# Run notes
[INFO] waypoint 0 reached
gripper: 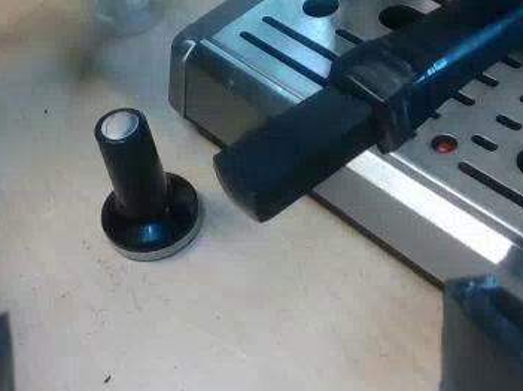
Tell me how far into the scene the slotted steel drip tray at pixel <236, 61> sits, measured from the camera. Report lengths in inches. 17.8
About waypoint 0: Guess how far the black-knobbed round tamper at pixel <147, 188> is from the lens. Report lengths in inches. 16.9
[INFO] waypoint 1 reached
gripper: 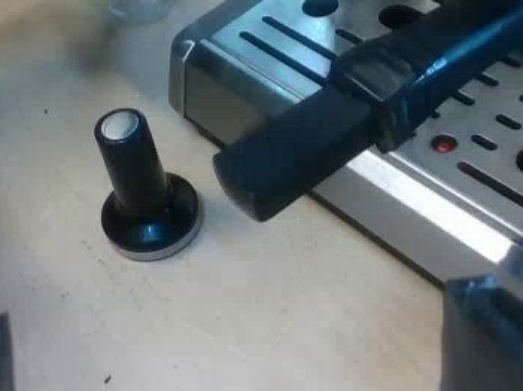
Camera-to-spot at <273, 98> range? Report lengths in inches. 17.0
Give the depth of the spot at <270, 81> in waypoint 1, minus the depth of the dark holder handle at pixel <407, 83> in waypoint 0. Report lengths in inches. 6.6
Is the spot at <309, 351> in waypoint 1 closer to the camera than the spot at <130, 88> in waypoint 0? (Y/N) Y.
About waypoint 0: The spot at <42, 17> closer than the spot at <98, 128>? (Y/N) N.
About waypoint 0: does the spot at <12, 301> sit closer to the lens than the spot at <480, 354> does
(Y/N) N.
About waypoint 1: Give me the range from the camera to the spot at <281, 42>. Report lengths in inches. 18.0
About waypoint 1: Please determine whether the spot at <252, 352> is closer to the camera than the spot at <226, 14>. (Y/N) Y.
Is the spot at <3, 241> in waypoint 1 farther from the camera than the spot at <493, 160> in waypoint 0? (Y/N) Y.
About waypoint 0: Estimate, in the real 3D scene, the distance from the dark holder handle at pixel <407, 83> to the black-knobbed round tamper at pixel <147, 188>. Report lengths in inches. 7.5
